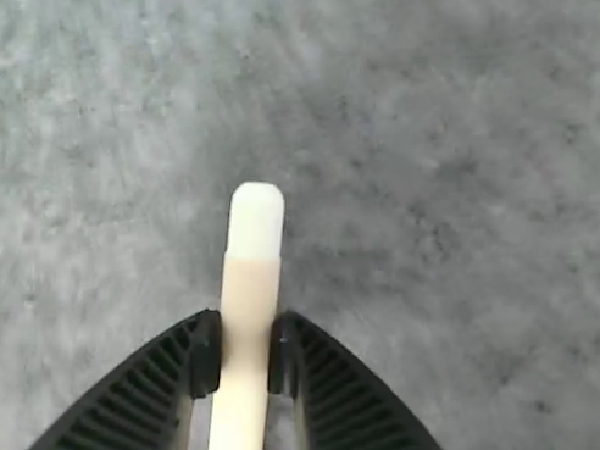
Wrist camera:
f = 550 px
Checking: how far is the white pen at pixel <251, 253> from my camera right now? Tell me briefly.
It's 11.5 centimetres away.

How far back from the lens is the point at <362, 167>? Tell me briefly.
I'd say 12.8 centimetres.

The point at <531, 434> — depth? Tell me briefly.
Its depth is about 13.3 centimetres.

Tell me which of the point at <81, 367> and the point at <173, 340> sits nearer to the lens. Tell me briefly.
The point at <173, 340> is the nearer one.

depth from camera for the point at <95, 185>
Tell me briefly.
That's 13.5 centimetres.

